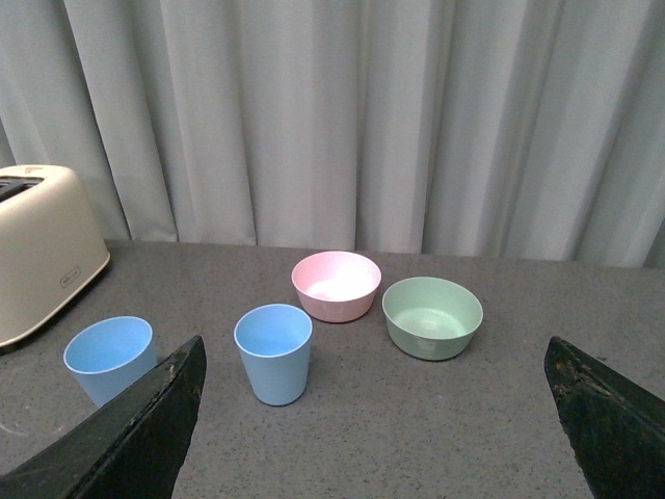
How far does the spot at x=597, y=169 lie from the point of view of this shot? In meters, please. roughly 0.612 meters
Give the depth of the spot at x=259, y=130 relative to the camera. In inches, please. roughly 24.7 inches
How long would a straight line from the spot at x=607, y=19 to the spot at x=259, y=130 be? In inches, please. roughly 19.1 inches
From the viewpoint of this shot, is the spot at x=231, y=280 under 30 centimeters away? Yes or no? no
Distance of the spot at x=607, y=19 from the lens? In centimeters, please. roughly 51.9 centimeters
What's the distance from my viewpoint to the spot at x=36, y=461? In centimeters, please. roughly 6.2 centimeters
